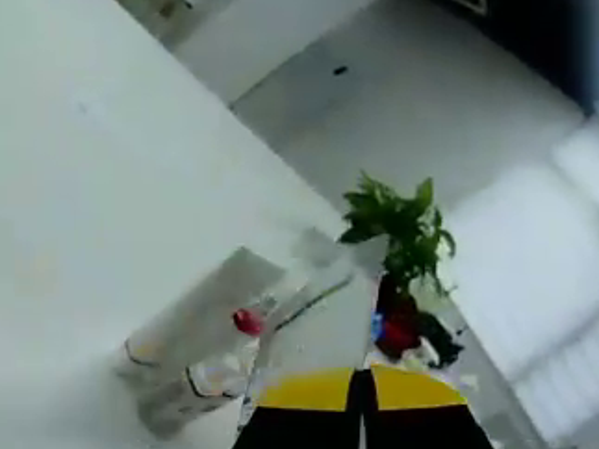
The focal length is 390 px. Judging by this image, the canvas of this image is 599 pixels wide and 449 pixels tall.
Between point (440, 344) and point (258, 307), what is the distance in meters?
1.39

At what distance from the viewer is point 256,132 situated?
11.295ft

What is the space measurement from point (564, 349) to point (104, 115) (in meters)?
2.40

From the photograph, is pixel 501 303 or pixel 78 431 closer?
pixel 78 431

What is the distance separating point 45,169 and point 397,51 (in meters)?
3.23

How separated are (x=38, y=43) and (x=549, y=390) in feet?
8.44

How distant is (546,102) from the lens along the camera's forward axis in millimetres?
2334

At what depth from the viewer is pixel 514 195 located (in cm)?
225.7

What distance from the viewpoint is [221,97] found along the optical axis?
302.9 centimetres

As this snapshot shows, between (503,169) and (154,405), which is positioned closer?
(154,405)

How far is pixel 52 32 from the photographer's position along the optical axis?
0.51m

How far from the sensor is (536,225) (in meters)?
2.13

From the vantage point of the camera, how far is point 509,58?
2.58 m

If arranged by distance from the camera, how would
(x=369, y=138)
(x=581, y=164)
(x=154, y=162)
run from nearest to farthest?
(x=154, y=162) → (x=581, y=164) → (x=369, y=138)

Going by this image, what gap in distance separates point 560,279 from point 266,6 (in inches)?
104.94

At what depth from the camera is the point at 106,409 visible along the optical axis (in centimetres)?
28.1

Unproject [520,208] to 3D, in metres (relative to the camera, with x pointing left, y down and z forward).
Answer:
(-1.395, -0.087, 2.216)

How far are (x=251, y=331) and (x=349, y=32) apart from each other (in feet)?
11.82

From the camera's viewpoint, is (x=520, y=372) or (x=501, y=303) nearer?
(x=520, y=372)

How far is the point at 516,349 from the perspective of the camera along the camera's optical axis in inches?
77.25

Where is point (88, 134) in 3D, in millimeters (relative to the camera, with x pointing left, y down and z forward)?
(303, -120, 488)

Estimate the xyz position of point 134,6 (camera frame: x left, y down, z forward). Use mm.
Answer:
(1542, -1888, 2897)

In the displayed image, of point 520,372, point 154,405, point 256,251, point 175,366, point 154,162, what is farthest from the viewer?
point 520,372
